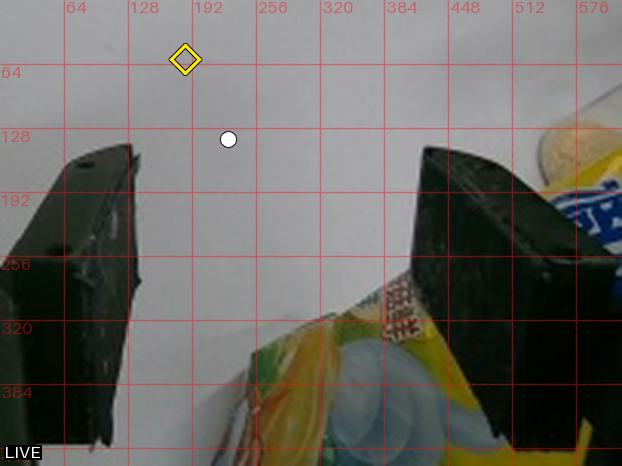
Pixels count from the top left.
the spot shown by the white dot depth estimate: 0.245 m.
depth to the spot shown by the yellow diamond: 0.249 m.
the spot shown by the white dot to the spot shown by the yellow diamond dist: 0.036 m.
